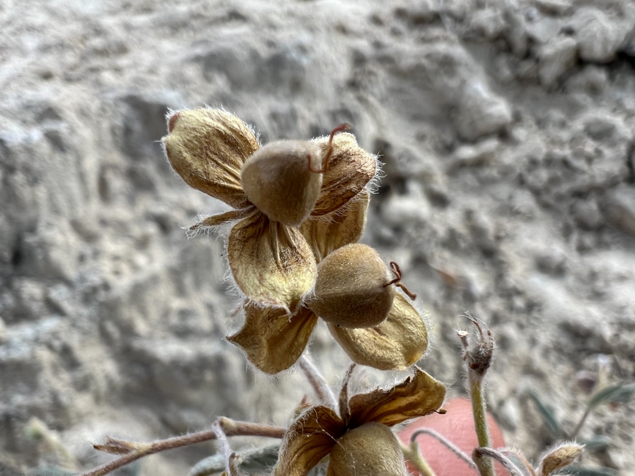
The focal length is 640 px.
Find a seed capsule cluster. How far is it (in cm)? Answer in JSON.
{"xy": [297, 241], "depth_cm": 6.4}
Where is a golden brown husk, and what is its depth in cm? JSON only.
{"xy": [210, 152], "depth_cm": 6.4}
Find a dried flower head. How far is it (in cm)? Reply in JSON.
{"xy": [267, 195], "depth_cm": 5.9}
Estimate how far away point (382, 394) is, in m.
0.07
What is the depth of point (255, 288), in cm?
5.9
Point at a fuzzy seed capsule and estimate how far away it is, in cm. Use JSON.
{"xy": [284, 180], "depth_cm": 5.8}
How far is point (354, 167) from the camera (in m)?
0.07
